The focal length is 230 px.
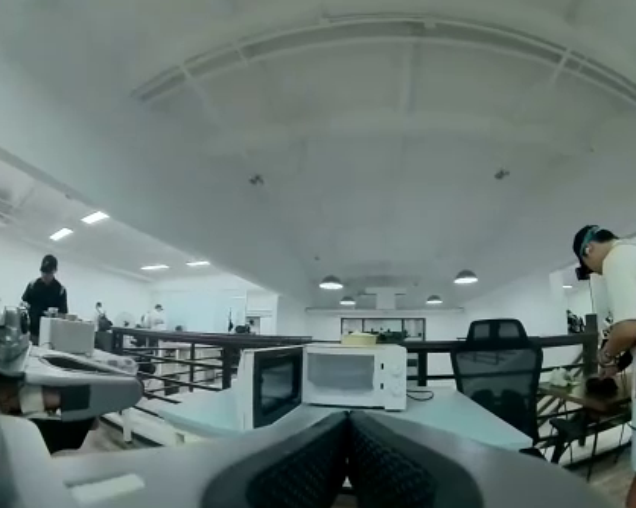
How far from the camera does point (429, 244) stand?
4.876 meters

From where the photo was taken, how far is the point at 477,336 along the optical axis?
107.1 centimetres

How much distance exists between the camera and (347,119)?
8.761 feet

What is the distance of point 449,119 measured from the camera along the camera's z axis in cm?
238.9

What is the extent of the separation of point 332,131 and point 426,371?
2857 millimetres

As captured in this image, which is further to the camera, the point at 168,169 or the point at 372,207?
the point at 372,207

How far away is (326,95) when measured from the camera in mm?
2415

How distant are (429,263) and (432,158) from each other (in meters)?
3.382

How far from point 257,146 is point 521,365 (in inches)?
141.96

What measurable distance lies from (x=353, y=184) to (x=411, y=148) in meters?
1.081

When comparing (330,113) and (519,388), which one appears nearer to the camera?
(519,388)

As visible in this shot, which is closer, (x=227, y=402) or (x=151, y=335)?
(x=227, y=402)

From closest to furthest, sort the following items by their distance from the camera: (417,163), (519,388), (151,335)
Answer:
(519,388), (151,335), (417,163)

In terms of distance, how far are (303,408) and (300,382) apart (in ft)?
0.336

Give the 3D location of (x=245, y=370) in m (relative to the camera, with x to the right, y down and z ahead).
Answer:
(-0.199, 0.299, 0.555)

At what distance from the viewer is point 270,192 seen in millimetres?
3985

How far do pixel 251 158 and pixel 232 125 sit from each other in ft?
1.935

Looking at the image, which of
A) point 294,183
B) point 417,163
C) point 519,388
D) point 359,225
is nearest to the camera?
point 519,388

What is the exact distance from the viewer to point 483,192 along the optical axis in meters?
3.317

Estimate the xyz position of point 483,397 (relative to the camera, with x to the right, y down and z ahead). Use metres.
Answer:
(0.884, 0.750, 0.893)

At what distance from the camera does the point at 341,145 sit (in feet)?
9.936

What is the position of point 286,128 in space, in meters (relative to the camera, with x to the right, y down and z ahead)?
(-0.412, -1.586, 2.860)

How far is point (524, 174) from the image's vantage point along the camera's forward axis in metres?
2.752
